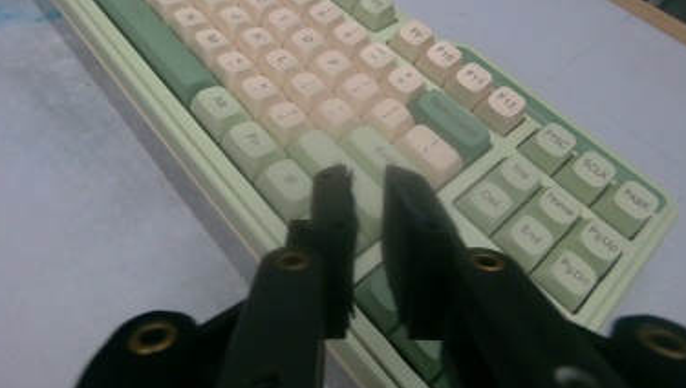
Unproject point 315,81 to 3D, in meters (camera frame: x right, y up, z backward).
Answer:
(-0.012, 0.050, -0.176)

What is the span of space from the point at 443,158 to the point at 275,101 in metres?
0.074

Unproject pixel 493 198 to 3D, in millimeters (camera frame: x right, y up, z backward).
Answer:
(58, -2, -156)

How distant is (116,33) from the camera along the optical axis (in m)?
0.182

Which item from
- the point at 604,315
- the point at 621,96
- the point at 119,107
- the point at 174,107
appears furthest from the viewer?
the point at 621,96

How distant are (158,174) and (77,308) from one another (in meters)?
0.060

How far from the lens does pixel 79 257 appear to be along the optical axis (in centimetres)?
14.5

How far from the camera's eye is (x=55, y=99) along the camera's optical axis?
0.594ft

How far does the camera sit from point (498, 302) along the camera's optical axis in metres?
0.064

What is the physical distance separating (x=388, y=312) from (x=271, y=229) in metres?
0.050

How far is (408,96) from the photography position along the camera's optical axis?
0.178 metres

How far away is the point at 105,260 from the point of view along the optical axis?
146mm

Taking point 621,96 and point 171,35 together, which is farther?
point 621,96

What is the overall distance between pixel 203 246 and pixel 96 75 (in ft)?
0.364

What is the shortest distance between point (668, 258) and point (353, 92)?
0.578ft

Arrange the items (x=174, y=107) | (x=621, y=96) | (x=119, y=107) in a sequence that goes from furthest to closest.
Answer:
(x=621, y=96)
(x=119, y=107)
(x=174, y=107)

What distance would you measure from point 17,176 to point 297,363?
0.167 meters

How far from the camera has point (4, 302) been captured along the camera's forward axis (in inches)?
5.18

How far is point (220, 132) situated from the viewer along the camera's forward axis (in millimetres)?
158

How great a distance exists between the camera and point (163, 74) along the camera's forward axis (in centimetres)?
17.1

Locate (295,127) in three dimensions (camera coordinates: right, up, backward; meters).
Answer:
(-0.019, 0.027, -0.160)

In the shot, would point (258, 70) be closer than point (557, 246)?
No

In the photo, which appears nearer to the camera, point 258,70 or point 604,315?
point 604,315
